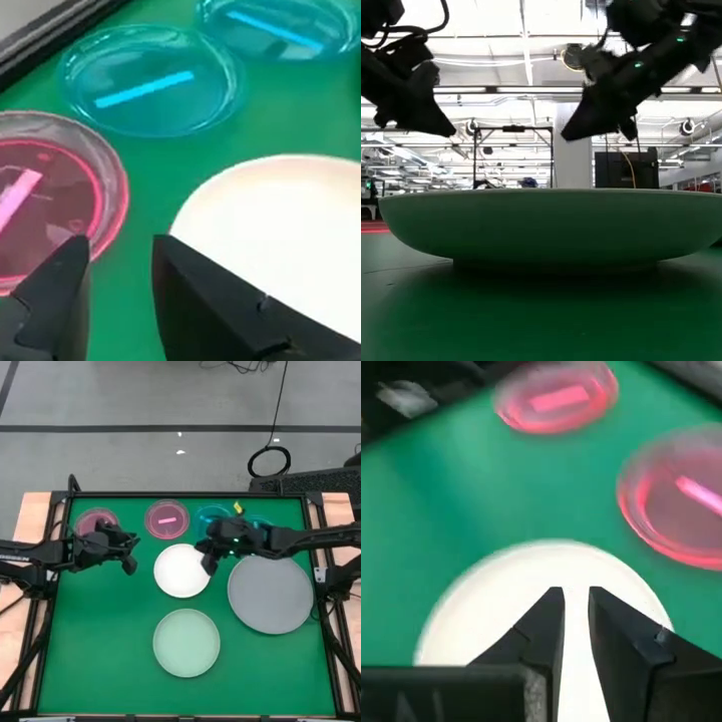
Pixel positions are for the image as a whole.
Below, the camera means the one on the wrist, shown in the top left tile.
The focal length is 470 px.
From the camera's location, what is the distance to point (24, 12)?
227.1 centimetres

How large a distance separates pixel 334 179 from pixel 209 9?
251 millimetres

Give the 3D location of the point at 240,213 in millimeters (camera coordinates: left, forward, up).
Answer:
(-36, 310, -21)

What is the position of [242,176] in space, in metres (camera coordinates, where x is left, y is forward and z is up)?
(-0.038, 0.321, 0.003)

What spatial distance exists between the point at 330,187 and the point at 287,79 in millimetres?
137

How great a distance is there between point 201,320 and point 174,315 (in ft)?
0.046

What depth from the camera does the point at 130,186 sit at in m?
0.329

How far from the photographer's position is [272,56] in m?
0.452

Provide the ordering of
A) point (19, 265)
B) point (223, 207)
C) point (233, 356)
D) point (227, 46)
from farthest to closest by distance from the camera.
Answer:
point (227, 46) > point (223, 207) > point (19, 265) > point (233, 356)

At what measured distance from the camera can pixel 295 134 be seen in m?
0.384

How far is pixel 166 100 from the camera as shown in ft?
1.299

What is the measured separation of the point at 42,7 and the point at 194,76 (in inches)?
85.92

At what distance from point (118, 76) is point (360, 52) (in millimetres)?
225

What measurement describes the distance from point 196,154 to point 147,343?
0.152 m

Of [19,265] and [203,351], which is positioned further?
[19,265]

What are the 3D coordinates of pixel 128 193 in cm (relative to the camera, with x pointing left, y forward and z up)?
(3.4, 30.6, -0.8)

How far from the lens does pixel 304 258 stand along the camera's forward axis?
0.299m

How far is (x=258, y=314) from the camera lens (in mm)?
72

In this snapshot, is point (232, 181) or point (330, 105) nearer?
point (232, 181)

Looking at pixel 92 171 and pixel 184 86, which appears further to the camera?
pixel 184 86

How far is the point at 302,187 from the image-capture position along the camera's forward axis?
0.329 meters

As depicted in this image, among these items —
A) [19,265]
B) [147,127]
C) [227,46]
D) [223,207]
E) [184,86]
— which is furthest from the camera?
[227,46]

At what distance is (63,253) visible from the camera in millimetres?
91
